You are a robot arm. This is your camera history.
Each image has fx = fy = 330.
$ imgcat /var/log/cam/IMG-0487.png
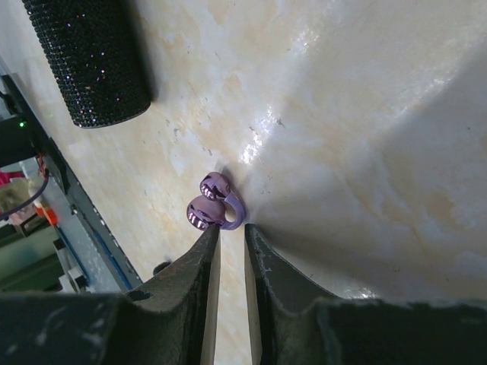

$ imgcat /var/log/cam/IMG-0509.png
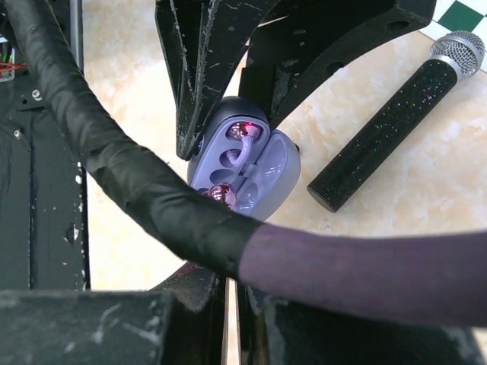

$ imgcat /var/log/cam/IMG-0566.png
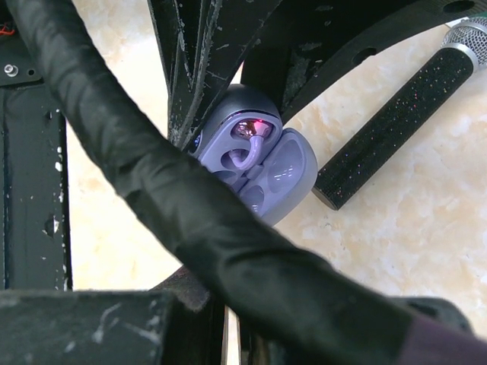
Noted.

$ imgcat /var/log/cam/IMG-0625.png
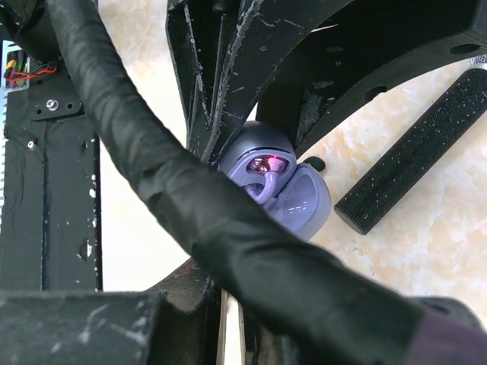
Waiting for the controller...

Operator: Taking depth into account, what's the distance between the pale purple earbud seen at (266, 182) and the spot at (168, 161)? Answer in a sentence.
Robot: That's roughly 0.069 meters.
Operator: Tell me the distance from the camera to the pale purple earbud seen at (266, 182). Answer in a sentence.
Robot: I'd say 0.129 meters.
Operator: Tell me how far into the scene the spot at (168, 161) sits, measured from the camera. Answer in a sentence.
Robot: It's roughly 0.064 meters from the lens.
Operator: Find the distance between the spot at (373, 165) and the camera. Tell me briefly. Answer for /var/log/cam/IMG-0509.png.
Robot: 0.325 meters from the camera.
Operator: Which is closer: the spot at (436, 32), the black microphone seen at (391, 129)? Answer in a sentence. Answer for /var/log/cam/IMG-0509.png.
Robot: Pretty sure it's the black microphone seen at (391, 129).
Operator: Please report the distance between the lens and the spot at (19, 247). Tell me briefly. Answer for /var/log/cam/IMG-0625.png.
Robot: Looks like 0.363 meters.
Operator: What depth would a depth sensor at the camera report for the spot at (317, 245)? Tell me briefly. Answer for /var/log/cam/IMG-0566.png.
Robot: Close to 0.325 meters.
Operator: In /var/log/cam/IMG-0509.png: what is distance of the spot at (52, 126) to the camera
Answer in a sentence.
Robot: The spot at (52, 126) sits about 0.402 meters away.
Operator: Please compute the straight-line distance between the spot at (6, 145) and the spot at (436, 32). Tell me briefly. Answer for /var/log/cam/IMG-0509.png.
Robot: About 0.527 meters.
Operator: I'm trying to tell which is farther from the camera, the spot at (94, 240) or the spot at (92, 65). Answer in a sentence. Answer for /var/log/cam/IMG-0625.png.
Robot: It's the spot at (94, 240).
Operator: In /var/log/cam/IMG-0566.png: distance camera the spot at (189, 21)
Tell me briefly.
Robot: 0.121 meters from the camera.
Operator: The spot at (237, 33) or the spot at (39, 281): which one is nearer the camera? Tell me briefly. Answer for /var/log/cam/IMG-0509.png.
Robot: The spot at (237, 33), it seems.
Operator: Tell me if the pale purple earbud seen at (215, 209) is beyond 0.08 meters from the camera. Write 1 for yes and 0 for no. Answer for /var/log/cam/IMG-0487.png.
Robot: 1
